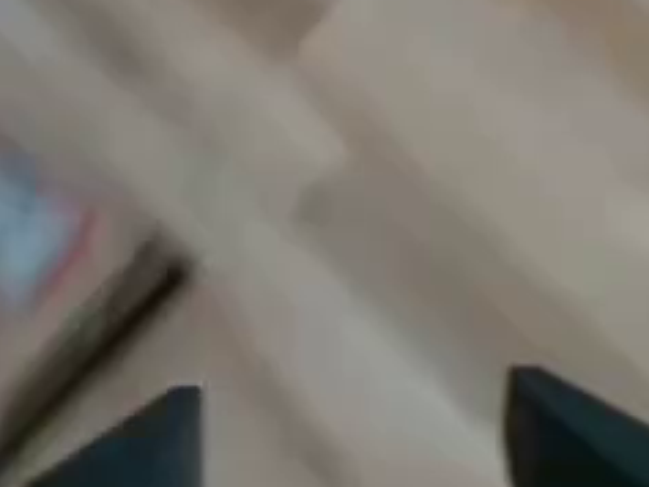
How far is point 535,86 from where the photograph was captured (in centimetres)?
35.3

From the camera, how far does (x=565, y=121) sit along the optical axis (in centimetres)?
34.7

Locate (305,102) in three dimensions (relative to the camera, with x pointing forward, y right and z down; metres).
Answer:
(0.370, -0.009, -0.058)

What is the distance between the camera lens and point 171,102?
382 millimetres

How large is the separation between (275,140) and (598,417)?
28.9 cm

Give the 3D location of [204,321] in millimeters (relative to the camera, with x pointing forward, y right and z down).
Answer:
(355, -49, 31)

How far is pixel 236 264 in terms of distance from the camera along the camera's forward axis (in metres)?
0.358

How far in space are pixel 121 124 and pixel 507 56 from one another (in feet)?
0.540

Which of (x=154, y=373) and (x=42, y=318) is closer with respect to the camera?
(x=42, y=318)

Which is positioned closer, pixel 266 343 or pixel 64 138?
pixel 266 343

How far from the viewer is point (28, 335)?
1.041 ft

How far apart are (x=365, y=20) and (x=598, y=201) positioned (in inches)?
4.74

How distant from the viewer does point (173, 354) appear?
13.94 inches

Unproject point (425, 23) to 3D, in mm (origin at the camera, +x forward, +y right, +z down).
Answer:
(368, 41, -90)

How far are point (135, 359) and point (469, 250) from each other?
0.140 meters

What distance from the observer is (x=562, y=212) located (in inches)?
13.34

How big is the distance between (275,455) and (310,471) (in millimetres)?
15

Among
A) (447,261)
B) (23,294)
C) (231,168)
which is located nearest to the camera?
(23,294)

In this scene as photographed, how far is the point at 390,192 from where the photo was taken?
35.3 cm

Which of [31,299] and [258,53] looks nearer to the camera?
[31,299]

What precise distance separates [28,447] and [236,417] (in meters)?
0.089

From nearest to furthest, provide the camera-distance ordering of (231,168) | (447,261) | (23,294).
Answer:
(23,294) → (447,261) → (231,168)

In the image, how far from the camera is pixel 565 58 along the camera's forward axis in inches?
13.90
